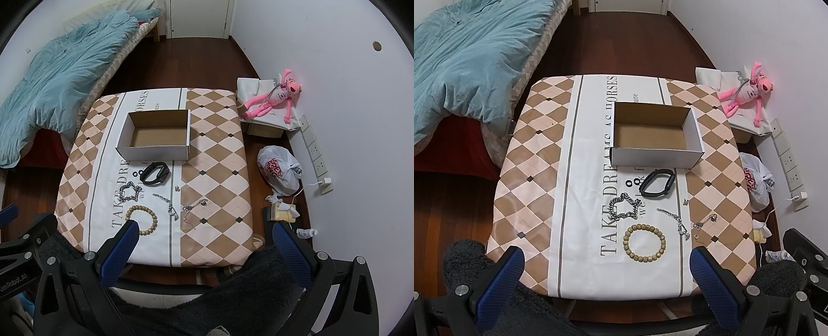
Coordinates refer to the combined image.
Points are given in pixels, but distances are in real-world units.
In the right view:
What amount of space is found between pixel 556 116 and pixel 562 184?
7.56 inches

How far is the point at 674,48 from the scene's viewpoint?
151.5 cm

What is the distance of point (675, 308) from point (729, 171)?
542mm

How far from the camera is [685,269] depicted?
1.091ft

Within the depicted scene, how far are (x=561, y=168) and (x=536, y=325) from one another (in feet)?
1.034

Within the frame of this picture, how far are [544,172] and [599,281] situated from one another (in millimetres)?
247

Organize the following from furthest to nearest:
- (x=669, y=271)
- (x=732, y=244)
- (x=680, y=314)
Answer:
(x=680, y=314) → (x=732, y=244) → (x=669, y=271)

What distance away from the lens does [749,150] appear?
0.965m

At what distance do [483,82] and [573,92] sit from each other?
25.5 centimetres

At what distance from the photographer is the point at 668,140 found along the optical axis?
1.511ft

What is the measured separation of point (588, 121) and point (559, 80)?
20.1cm

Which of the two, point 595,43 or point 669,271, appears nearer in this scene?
point 669,271

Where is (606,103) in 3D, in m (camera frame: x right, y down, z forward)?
(-0.036, -0.169, 0.508)

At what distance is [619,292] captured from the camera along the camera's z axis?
309mm

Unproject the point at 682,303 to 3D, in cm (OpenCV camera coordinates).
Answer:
(24.6, 50.1, 61.0)

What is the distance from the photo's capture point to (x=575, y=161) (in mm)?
424

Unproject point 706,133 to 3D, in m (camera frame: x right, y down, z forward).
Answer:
(0.220, -0.092, 0.484)

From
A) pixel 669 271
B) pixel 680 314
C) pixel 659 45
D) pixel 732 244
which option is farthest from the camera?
pixel 659 45

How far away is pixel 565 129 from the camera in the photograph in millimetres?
461

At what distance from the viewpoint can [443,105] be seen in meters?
0.361

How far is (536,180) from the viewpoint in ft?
1.301

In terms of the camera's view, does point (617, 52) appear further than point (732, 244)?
Yes

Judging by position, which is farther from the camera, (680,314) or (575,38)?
(575,38)
